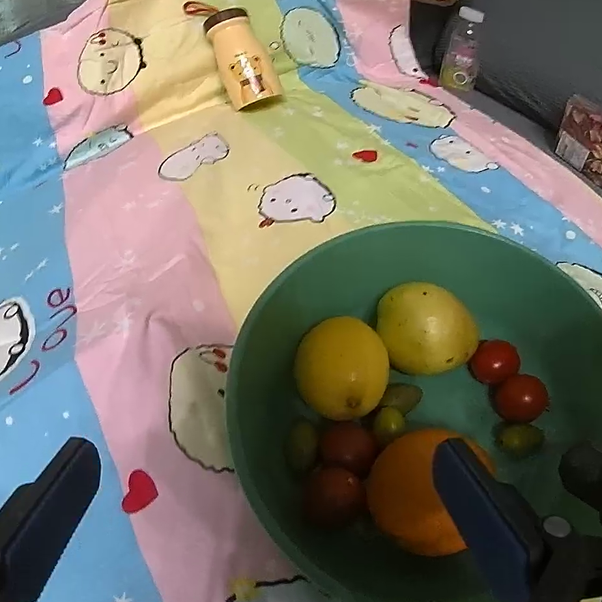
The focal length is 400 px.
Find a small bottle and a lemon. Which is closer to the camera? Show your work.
Small bottle: pixel (459, 49), depth ≈ 49.1 cm
Lemon: pixel (340, 366), depth ≈ 20.1 cm
Comparison: 20.1 < 49.1
Closer: lemon
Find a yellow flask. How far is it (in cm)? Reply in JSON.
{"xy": [241, 58], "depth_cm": 41.6}
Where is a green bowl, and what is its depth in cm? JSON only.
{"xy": [552, 325], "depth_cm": 20.0}
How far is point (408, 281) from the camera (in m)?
0.234
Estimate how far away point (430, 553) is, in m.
0.149
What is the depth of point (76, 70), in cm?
39.2
